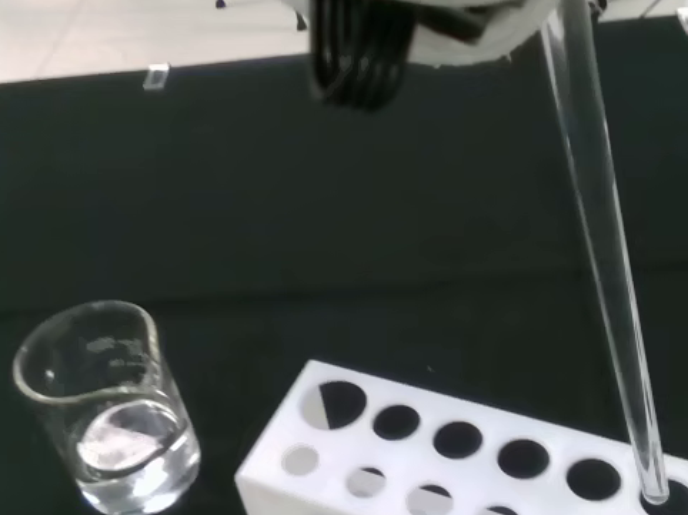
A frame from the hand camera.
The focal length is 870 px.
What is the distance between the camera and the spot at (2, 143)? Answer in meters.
0.786 m or so.
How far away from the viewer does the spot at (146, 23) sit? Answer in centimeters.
Close to 264.9 cm.
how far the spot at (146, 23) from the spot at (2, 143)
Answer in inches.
Best guess: 77.9 in.
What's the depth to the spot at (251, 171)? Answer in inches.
Maybe 27.5 in.
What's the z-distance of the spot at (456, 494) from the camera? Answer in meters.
Around 0.347 m.
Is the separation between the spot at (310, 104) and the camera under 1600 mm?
Yes.
